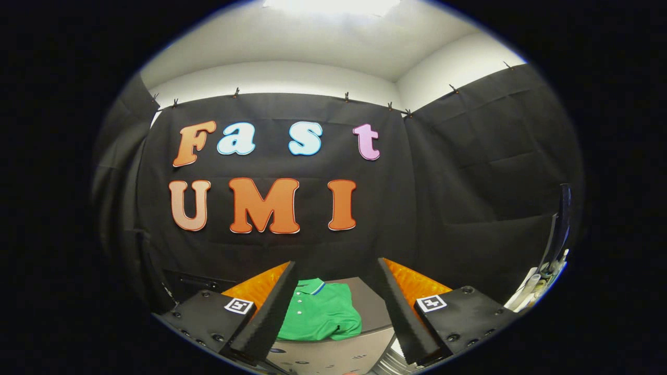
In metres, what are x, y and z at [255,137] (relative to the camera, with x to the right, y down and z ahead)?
(-0.525, -0.383, 0.924)

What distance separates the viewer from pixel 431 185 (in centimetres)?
119.1

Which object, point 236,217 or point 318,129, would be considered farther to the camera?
point 318,129

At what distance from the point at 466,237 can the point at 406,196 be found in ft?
1.951

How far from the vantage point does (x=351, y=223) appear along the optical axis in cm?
103.5

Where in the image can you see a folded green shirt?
(317, 317)

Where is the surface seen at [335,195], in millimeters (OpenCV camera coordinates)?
(-15, 37, 1030)

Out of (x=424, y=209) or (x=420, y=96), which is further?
(x=420, y=96)

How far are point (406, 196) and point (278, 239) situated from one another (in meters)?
0.958

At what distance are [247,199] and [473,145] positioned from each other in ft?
5.029

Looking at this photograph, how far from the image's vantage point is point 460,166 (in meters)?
0.953

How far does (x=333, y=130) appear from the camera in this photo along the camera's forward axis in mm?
1103

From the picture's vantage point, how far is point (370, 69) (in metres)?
1.694

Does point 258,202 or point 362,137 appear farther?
point 362,137

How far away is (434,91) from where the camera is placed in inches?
51.03

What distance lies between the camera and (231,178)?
0.841m

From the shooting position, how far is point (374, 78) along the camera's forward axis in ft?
5.775

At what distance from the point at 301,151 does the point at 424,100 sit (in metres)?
1.585
